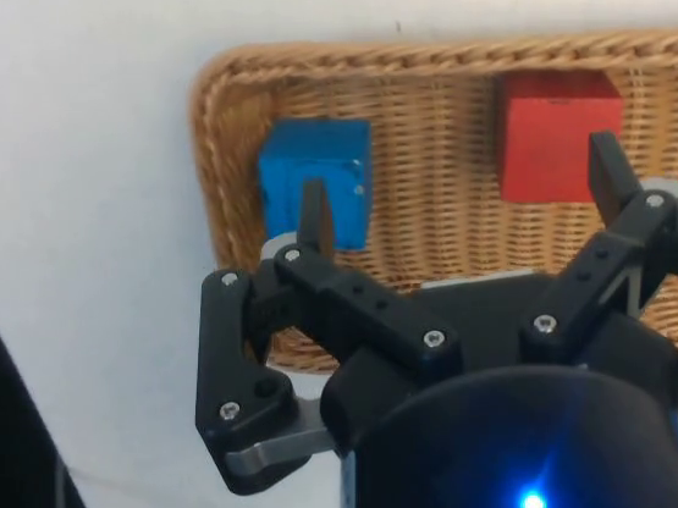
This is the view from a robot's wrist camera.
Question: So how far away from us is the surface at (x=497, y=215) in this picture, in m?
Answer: ~0.418 m

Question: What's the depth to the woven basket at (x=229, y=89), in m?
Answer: ~0.337 m

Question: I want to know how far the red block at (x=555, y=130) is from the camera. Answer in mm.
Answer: ~333 mm

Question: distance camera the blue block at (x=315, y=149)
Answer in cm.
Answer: ~35.5 cm

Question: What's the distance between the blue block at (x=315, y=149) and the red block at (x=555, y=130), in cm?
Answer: ~11.0 cm

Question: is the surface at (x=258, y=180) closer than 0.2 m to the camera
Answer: no

